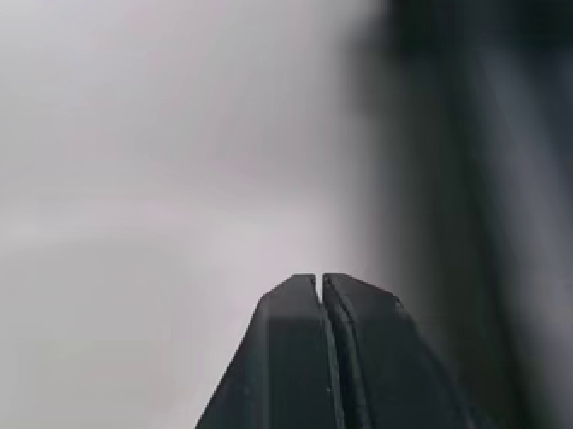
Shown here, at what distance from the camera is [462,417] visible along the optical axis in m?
0.065

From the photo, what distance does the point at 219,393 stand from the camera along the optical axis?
0.220 feet

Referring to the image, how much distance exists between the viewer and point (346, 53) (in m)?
0.161

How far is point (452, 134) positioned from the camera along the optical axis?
13.1 cm

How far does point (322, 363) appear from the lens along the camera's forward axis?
7.0 centimetres

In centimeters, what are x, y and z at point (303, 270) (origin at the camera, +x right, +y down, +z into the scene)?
(0.3, 1.0, 12.2)

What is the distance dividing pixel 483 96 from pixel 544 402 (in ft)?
0.197

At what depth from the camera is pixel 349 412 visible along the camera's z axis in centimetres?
6.5

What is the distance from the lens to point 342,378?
68 mm

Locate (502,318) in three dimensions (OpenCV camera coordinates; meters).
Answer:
(0.033, 0.016, 0.106)

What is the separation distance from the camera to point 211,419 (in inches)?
2.54

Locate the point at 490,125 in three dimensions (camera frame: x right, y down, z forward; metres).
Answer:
(0.038, -0.016, 0.128)

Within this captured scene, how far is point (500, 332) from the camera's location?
0.105 m
